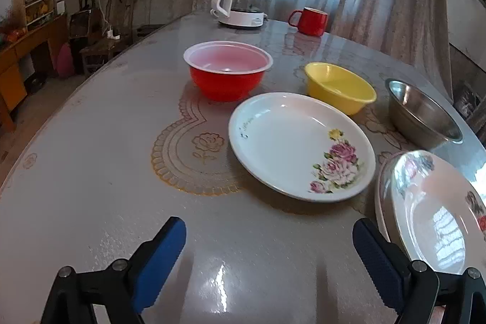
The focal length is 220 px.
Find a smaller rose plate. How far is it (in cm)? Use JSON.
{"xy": [299, 143], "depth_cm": 23.8}
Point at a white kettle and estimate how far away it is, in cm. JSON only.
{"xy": [239, 0], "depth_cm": 48.6}
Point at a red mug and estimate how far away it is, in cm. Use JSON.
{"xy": [312, 21], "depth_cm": 58.5}
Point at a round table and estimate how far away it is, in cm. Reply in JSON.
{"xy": [91, 175], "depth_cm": 16.2}
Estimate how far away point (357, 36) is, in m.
1.544
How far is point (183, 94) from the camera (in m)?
0.275
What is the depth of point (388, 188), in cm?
17.2
